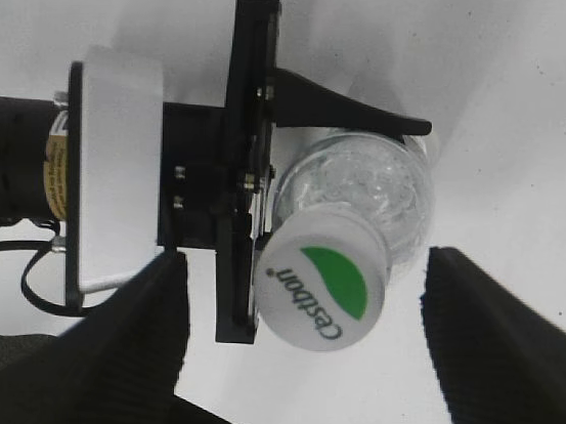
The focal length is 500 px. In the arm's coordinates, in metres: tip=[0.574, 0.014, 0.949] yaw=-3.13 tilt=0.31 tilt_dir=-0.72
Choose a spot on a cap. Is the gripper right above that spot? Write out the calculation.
Cap: pixel (323, 279)
Spot straight below the gripper: (307, 287)
Gap right in the image ≈ 0.006 m
Gap up in the image ≈ 0.008 m
Image right, in the arm's axes = (cos(yaw), sin(yaw)) = (cos(-3.13), sin(-3.13)) = (-1.000, -0.012)
Image up, in the arm's axes = (-sin(yaw), cos(yaw)) = (0.012, -1.000)
Move = gap right · image right + gap up · image up = 0.006 · (-1.000, -0.012) + 0.008 · (0.012, -1.000) = (-0.006, -0.008) m
Goal = tip + move = (0.574, 0.014) + (-0.006, -0.008) = (0.568, 0.006) m
Distance to move = √((-0.006)² + (-0.008)²) = 0.010 m
Lined up (within 0.02 m)? 0.010 < 0.02, so yes
